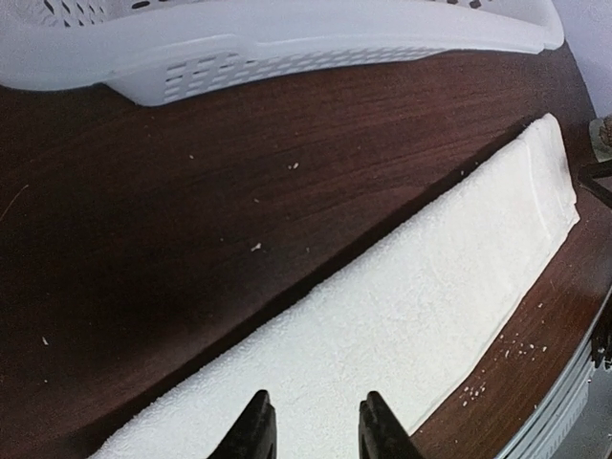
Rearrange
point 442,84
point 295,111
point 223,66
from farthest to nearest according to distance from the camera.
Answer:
1. point 442,84
2. point 295,111
3. point 223,66

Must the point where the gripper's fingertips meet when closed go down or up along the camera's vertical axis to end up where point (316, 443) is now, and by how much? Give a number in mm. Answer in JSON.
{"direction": "down", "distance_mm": 67}

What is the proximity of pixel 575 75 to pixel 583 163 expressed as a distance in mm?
174

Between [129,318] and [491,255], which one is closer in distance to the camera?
[129,318]

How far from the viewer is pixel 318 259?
0.172 metres

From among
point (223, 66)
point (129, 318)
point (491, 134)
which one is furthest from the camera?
point (491, 134)

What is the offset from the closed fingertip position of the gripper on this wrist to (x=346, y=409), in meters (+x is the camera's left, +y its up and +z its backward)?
(-0.018, -0.048, -0.078)

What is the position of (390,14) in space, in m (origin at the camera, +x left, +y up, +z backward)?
(-0.020, 0.058, -0.068)

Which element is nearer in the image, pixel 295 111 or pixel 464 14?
pixel 464 14

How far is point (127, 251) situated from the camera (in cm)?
13.4

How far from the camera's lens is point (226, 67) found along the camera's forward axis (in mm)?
111

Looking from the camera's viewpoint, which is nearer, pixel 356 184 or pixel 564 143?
pixel 356 184

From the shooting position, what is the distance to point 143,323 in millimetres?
136

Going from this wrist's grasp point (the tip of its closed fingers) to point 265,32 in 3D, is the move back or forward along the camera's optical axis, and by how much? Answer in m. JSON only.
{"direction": "back", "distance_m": 0.037}

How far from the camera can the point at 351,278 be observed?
17.3 centimetres

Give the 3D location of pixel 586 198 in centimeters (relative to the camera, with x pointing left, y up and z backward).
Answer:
(-36.9, 5.5, -32.5)

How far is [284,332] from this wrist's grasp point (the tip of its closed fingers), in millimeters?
66

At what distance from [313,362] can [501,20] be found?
0.184 m

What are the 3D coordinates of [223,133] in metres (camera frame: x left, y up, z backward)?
(0.046, 0.054, -0.154)

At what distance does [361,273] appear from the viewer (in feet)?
0.579

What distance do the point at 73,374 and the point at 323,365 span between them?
13.3 centimetres

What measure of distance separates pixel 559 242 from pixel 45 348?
0.432m

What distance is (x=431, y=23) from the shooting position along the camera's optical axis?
0.074 m

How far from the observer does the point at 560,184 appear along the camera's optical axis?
0.281m

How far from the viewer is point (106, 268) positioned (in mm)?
130

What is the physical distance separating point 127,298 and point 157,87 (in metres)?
0.095

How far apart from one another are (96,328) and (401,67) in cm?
24.6
